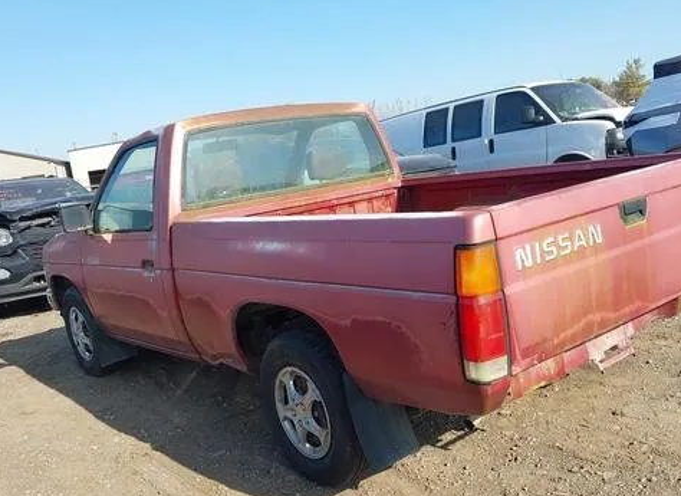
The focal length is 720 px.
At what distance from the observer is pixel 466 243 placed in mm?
2559

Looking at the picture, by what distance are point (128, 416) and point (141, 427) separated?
0.30 meters

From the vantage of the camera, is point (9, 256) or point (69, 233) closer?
point (69, 233)

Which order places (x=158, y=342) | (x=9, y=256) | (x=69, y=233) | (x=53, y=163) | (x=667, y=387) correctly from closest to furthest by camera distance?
(x=667, y=387) → (x=158, y=342) → (x=69, y=233) → (x=9, y=256) → (x=53, y=163)

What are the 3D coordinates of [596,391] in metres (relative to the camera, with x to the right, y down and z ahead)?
(1.52, 0.85, 4.21)

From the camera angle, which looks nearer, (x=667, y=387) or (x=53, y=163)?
(x=667, y=387)

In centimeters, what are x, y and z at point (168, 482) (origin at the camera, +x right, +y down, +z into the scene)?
(-94, 129, 397)

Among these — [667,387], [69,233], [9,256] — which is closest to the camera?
[667,387]

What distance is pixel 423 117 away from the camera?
12.3m

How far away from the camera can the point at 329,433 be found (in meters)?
3.47

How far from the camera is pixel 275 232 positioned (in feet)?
11.3

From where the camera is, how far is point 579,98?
34.9 feet

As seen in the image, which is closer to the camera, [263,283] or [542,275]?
[542,275]

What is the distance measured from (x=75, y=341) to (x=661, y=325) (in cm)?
480

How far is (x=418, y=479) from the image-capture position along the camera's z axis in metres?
3.56

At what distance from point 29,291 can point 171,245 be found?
5.99 m

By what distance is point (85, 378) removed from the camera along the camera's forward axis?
6.19 m

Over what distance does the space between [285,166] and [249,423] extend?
167cm

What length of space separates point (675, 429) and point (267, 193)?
106 inches

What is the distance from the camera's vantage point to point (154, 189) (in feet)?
14.5

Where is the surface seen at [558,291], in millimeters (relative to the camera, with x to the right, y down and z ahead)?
(859, 170, 2827)

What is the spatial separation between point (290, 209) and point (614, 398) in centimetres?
223

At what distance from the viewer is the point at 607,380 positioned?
171 inches
